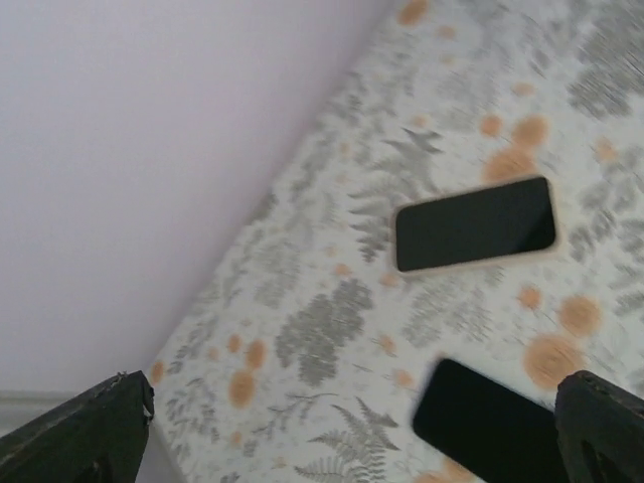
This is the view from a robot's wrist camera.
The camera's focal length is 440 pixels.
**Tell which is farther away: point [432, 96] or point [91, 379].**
Point [91, 379].

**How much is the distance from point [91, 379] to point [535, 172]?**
573 mm.

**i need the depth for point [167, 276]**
563 mm.

